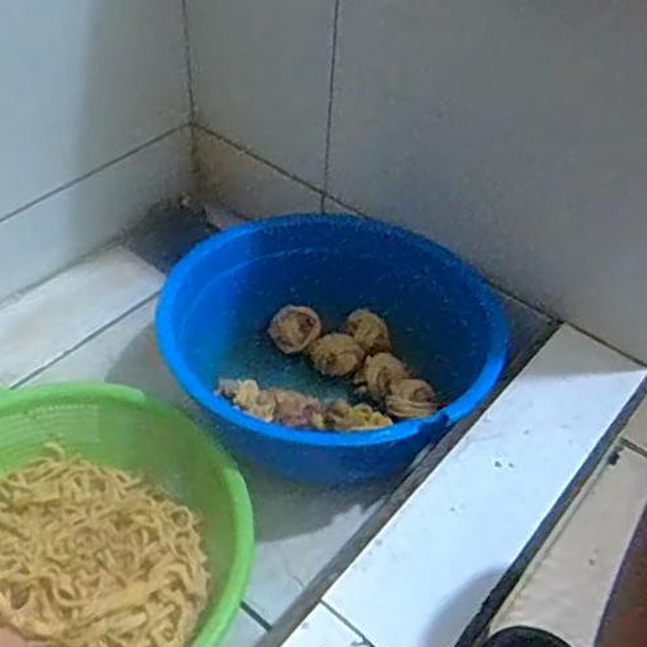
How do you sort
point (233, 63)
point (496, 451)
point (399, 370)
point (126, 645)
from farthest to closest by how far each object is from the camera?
point (233, 63) > point (399, 370) > point (496, 451) > point (126, 645)

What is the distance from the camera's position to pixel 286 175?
2.970ft

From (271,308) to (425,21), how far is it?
339 millimetres

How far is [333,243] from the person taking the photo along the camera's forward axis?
825mm

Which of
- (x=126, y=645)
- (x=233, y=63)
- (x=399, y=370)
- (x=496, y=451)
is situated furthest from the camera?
(x=233, y=63)

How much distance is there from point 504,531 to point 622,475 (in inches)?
14.06

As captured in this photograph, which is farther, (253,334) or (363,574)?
(253,334)

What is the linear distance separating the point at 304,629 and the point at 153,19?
26.05 inches

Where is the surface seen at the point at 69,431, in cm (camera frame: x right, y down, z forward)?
(-24.6, 10.5, 73.8)

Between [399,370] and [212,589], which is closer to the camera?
[212,589]

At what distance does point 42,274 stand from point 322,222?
329 millimetres

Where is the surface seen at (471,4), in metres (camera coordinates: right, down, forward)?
(0.126, -0.272, 0.640)

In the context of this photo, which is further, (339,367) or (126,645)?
(339,367)

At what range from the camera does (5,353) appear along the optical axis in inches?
31.64

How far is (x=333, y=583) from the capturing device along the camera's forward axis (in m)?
0.545

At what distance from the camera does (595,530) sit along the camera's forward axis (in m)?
0.845

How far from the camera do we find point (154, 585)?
571 millimetres

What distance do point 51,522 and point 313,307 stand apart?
354 millimetres

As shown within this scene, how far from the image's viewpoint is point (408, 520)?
1.907ft

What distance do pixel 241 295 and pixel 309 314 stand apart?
0.269 feet

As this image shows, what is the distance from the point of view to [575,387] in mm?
691

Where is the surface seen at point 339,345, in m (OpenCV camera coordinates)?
(0.017, 0.023, 0.793)

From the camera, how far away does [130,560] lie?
58.8 cm
